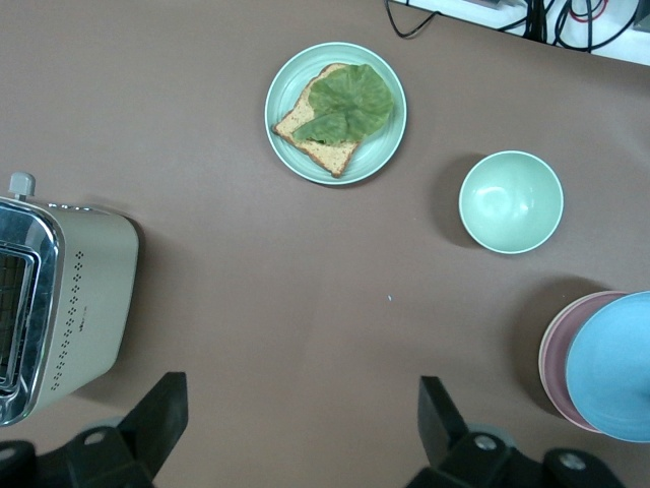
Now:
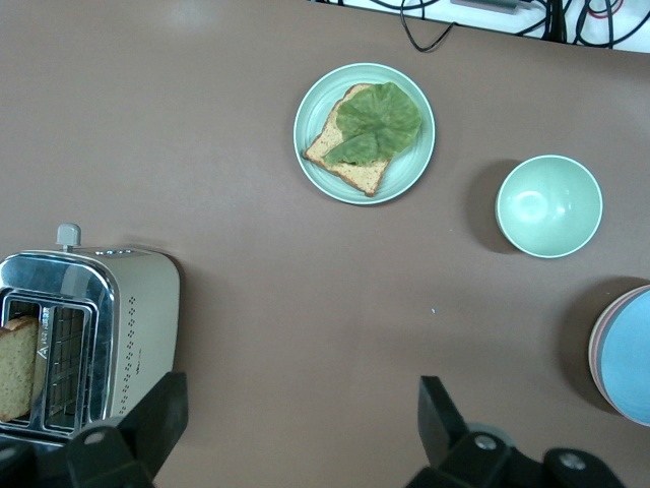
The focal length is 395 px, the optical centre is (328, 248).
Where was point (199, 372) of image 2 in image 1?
[151, 339]
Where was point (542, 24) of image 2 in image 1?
[524, 22]
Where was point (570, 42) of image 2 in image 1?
[550, 42]
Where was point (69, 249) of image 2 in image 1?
[21, 198]
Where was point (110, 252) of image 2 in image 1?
[65, 206]
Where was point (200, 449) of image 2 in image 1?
hidden
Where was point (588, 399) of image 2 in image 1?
[534, 398]
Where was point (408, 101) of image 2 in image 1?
[382, 84]
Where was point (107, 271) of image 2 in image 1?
[54, 223]
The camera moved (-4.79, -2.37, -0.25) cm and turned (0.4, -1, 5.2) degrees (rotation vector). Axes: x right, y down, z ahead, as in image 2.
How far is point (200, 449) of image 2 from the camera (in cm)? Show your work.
Match in image 1: hidden, so can't triangulate
Depth ≈ 60.2 cm
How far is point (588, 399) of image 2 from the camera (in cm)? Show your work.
Match in image 1: (534, 398)
Lens distortion: small
With the camera's turn undone = (534, 398) rotated by (-0.4, 1, -5.2) degrees = (556, 383)
Parallax in x = 556 − 588 = -32 px
Pixels from centre = 556 − 328 = 228 px
Depth = (focal length × move right − pixels from centre × move ahead) / parallax = (395 × (-4.79) − 228 × (-0.25)) / (-32) = (-1892.05 − (-57)) / (-32) = -1835.05 / (-32) = 57.3 cm
